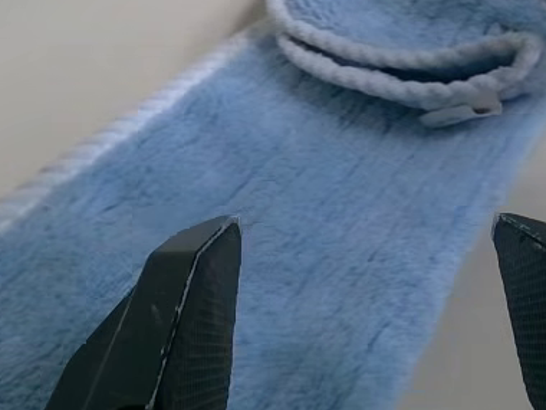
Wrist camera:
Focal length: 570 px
Query: Depth check: which is nearer the camera, point <247, 17> or the towel at <329, 169>?
Result: the towel at <329, 169>
Query: In this picture, how far from the camera is point <516, 105>?
Result: 0.197 m
Query: what's the gap in depth from point <7, 284> to point <214, 62>
Result: 0.073 m
Query: Camera distance of point <400, 268>?
Result: 0.151 m
Query: Camera-to-point <61, 284> range?
Result: 0.139 m
Query: Quick check: how far is point <7, 284> from point <214, 62>?
Result: 0.110 m
Query: So how far away from us is point <150, 338> in this picture?
Result: 0.067 m
Query: How much is the distance from point <516, 105> to the towel at <329, 169>?
Result: 0.079 m
